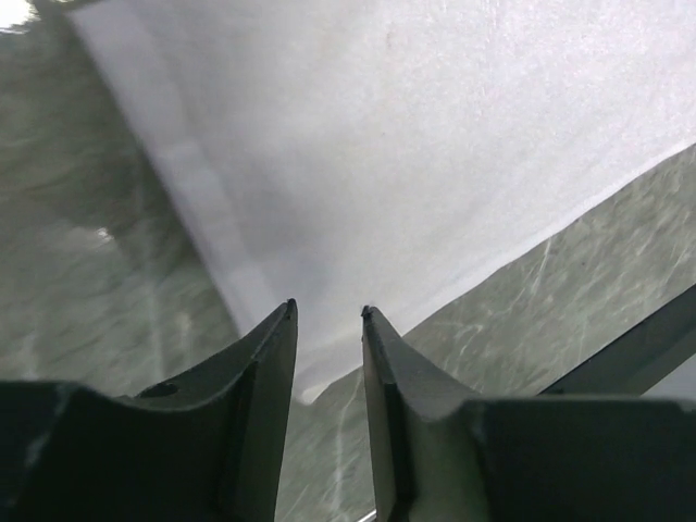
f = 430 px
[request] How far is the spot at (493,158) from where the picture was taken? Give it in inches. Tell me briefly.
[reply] The estimated depth of the spot at (493,158) from the camera is 8.5 in.
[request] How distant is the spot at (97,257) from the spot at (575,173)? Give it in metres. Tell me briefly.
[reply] The real-world distance between the spot at (575,173) and the spot at (97,257) is approximately 0.253 m.
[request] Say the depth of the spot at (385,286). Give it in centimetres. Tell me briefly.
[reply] From where the picture was taken, the spot at (385,286) is about 22.6 cm away.
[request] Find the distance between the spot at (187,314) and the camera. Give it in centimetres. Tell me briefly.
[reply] Measured from the camera, the spot at (187,314) is 18.3 cm away.
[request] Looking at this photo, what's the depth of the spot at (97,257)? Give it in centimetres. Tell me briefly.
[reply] The estimated depth of the spot at (97,257) from the camera is 15.6 cm.
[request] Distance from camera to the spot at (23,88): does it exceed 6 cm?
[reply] yes
